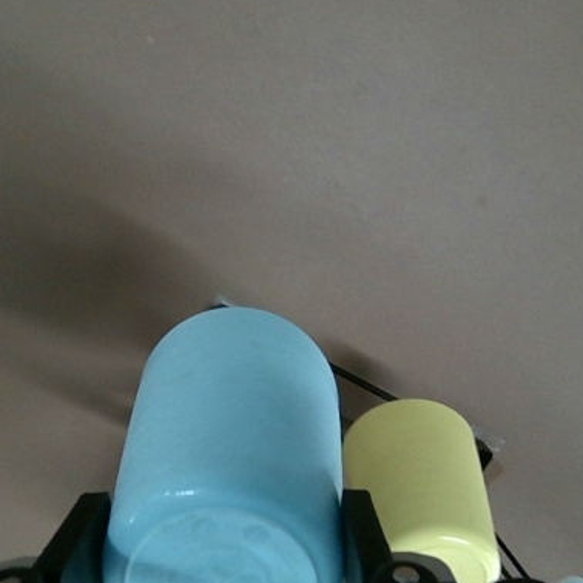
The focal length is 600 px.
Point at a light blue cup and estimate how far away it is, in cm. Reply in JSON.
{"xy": [222, 551], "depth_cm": 13.1}
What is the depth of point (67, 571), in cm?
12.2
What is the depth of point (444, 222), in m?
0.390
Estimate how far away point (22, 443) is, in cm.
39.8
